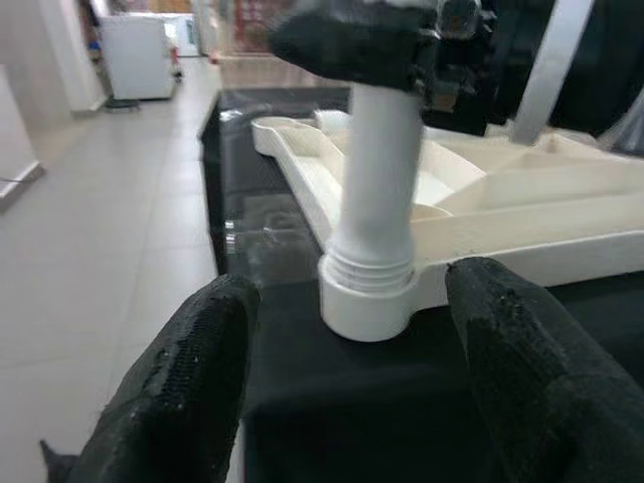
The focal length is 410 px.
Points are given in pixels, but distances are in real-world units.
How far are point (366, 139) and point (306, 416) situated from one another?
0.449 ft

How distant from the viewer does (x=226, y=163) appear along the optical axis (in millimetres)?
487

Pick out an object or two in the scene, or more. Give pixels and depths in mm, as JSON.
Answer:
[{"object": "socket", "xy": [366, 302], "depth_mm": 209}]

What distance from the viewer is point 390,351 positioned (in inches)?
8.53

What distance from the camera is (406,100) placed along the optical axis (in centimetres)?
15.9

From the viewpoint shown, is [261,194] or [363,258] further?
[261,194]

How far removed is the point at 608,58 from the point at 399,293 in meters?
0.13

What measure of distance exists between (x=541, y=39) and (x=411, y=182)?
3.13 inches

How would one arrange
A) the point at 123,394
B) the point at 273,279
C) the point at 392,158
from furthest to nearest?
the point at 273,279
the point at 392,158
the point at 123,394

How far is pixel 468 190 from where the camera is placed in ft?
1.03

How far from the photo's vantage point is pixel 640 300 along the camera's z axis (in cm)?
24.9

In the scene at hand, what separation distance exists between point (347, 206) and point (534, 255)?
0.12 meters

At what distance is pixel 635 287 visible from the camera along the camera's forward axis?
0.26m

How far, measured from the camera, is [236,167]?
0.47 metres

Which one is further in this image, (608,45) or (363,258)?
(363,258)

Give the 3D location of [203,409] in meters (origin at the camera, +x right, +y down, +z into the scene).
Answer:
(-0.019, 0.027, 0.063)

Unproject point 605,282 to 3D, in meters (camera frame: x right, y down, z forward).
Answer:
(0.184, 0.029, 0.262)

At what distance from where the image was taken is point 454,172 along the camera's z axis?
0.39 meters
